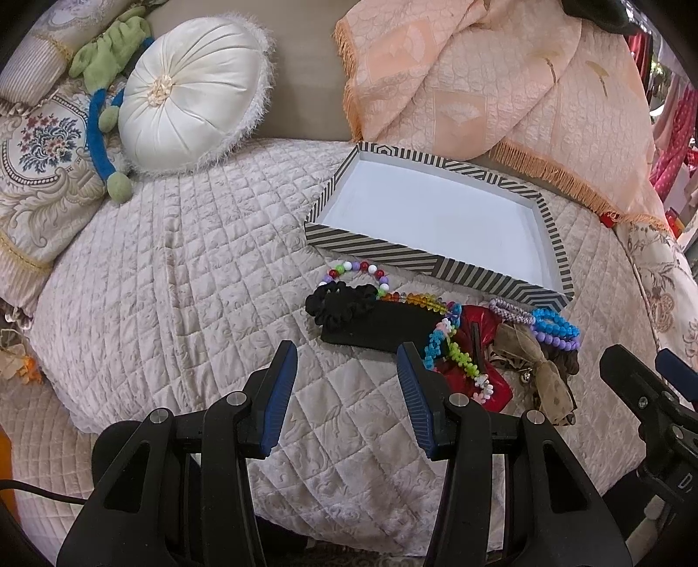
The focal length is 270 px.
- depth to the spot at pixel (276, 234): 32.9 cm
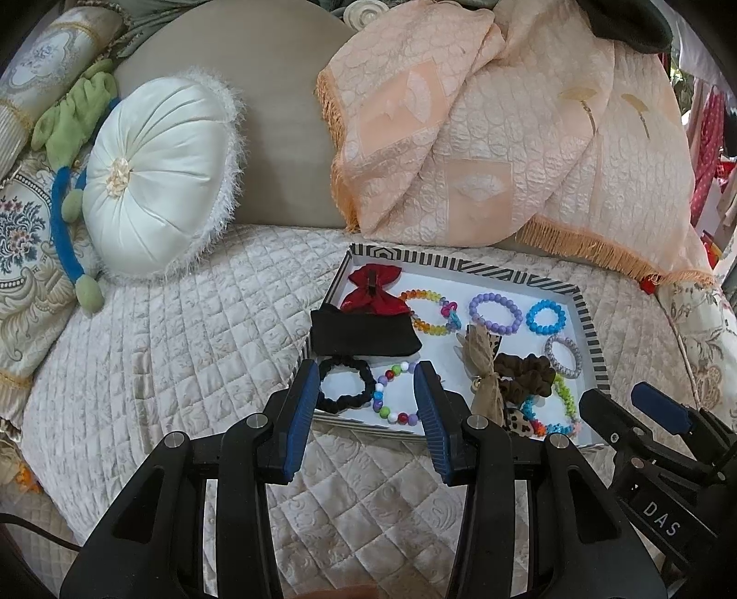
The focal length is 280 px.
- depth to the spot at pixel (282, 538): 16.8 cm
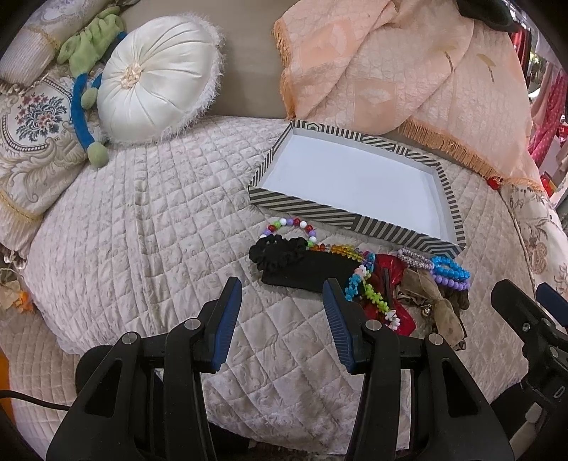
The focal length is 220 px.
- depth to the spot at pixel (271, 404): 16.5 cm
